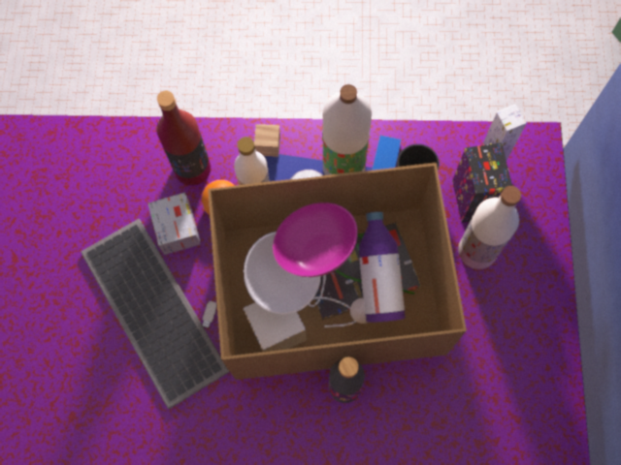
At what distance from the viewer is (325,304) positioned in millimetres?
1538

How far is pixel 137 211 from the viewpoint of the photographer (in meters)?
1.623

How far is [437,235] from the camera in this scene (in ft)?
4.781

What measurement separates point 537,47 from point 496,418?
1416mm

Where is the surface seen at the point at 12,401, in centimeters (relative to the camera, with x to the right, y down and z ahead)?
(-55.6, 31.6, 150.5)

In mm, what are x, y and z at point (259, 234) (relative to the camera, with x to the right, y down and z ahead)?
(-101, 5, 1600)

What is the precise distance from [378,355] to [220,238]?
1.176 ft

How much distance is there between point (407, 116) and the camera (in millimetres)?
2432

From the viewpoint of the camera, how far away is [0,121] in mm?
1693

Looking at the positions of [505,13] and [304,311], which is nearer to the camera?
[304,311]

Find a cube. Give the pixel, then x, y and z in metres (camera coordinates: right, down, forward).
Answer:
(267, 139), at (-0.086, -0.186, 1.617)

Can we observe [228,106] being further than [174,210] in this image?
Yes

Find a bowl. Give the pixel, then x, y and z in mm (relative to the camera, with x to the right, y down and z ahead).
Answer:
[276,281], at (-62, 88, 1452)

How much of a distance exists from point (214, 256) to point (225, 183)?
0.251 meters

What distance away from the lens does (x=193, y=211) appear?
162.2 centimetres

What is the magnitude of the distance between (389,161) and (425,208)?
0.455ft

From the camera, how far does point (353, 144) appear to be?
4.763 feet

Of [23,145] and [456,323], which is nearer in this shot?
[456,323]

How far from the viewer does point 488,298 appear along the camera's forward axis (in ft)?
5.101
